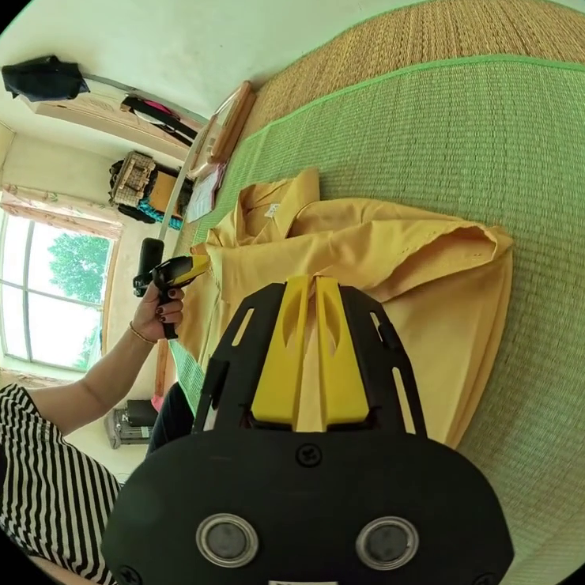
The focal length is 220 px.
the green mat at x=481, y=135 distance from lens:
16.9 cm.
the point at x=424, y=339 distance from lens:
20.6 cm.
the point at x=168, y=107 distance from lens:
108.8 cm.
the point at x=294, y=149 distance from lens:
47.0 cm.
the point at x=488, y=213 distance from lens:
17.3 cm.
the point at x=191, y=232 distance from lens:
108.6 cm.
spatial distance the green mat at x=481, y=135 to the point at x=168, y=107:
181.7 cm.
